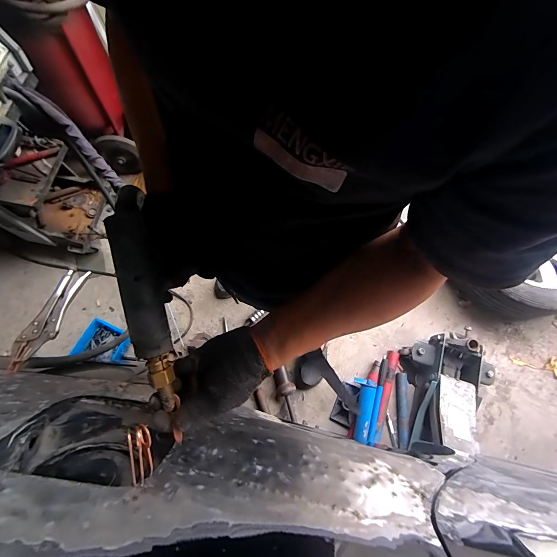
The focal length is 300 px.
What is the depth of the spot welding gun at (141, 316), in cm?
33.1
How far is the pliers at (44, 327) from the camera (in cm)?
59.9
